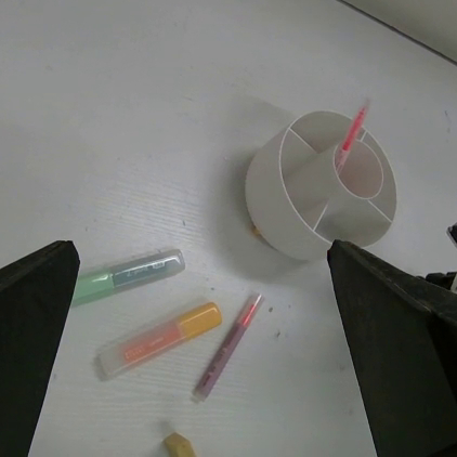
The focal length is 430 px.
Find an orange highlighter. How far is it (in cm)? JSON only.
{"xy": [135, 349], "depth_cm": 37.0}
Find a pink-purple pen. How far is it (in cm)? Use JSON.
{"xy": [208, 380], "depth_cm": 39.6}
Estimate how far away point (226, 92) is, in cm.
51.0
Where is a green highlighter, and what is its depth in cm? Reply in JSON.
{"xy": [100, 283], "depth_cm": 37.0}
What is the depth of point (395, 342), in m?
0.097
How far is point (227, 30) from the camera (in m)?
0.539
